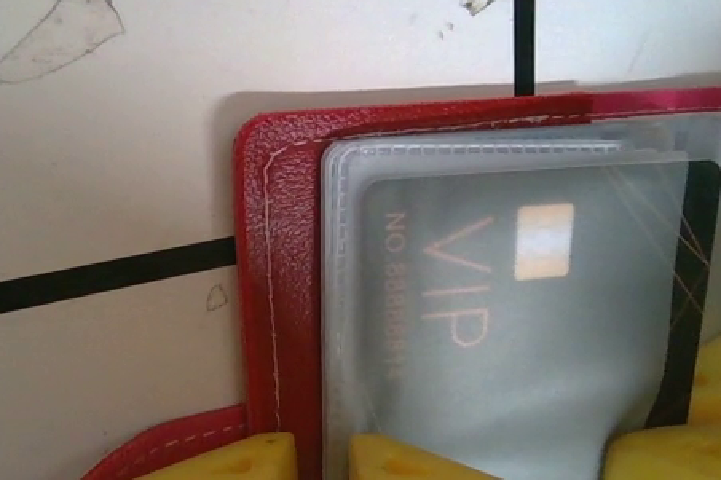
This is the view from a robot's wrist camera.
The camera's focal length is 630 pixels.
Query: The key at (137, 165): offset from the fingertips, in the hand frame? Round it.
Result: No key in view.
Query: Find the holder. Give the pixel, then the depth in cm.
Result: (279, 324), 9 centimeters
